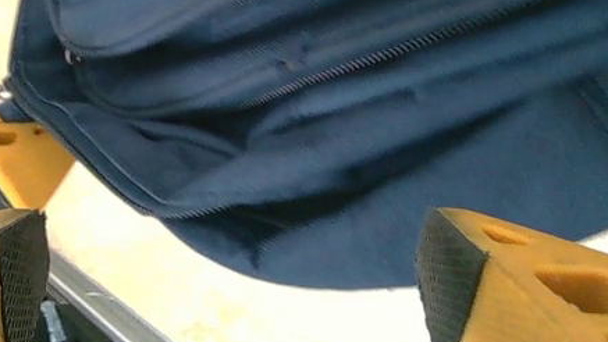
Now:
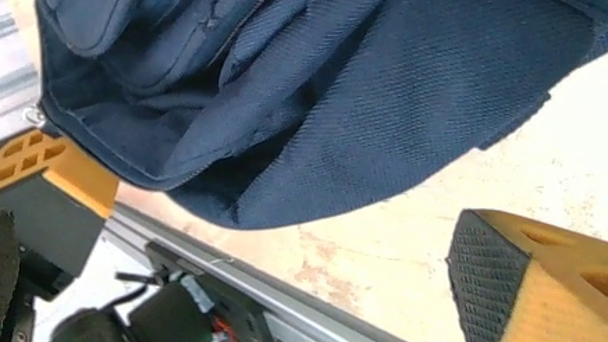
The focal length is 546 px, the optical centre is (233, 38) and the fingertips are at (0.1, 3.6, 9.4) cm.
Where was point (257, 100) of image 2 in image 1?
[337, 157]
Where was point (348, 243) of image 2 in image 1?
[258, 312]
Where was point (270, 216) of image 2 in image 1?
[292, 270]
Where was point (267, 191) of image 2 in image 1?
[308, 244]
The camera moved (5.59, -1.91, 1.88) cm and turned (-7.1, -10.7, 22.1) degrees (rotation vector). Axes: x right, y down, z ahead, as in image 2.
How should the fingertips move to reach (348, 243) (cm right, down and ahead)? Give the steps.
Match in image 1: (258, 312)
Lens distortion: small
Corrected for the turn = (258, 312) rotated by (7.1, 10.7, -22.1) degrees = (445, 195)
Shift in x = 445 - 348 = 97 px
Pixels from centre = 445 - 233 = 212 px
Depth = (focal length * move right - pixels from centre * move ahead) / shift = (546 * 5.59 - 212 * 1.88) / 97 = (3052.14 - 398.56) / 97 = 2653.58 / 97 = 27.4 cm
Right of the camera ≈ 5.8 cm
Down from the camera ≈ 10.4 cm
From the fingertips = (right, down, depth) - fingertips = (5.8, 10.4, 27.4) - (0.1, 3.6, 9.4) = (5.7, 6.8, 18.0) cm
Between the fingers? no
